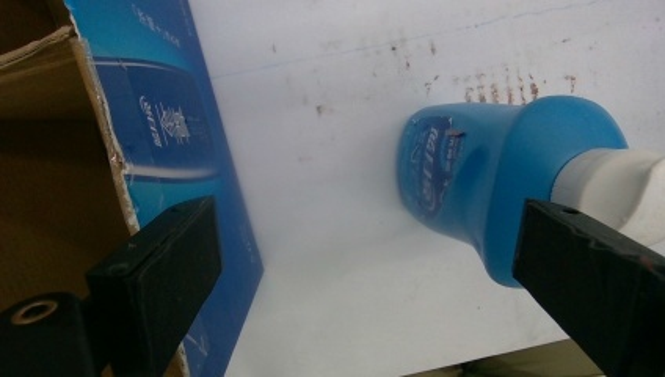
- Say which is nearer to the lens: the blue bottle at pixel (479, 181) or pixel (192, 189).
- the blue bottle at pixel (479, 181)
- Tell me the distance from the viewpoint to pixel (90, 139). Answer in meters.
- 0.249 meters
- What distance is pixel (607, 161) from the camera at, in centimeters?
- 10.0 centimeters
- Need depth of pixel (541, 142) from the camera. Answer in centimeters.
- 12.1 centimeters
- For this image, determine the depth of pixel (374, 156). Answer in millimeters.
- 284 millimeters
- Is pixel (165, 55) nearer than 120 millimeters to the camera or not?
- no
